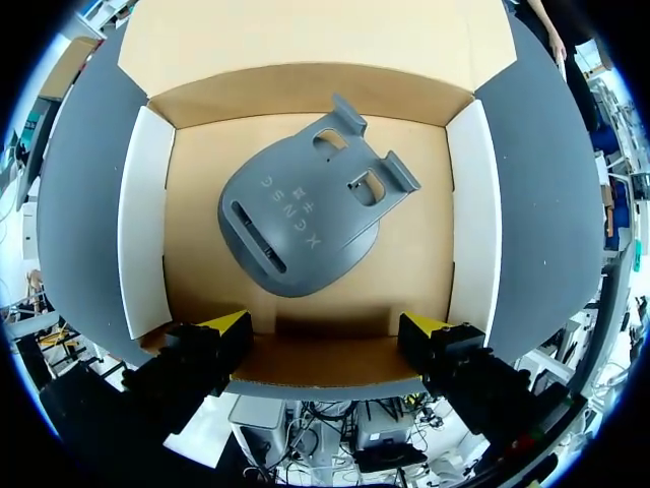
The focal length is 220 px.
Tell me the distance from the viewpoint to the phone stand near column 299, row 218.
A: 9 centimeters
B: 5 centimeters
A
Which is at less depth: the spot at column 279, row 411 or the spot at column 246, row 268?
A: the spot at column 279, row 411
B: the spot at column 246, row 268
B
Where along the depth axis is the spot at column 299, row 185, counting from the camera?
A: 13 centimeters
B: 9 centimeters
B
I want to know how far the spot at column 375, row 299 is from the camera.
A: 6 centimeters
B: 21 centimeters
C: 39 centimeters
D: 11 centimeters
D
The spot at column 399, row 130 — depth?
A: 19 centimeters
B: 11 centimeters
B
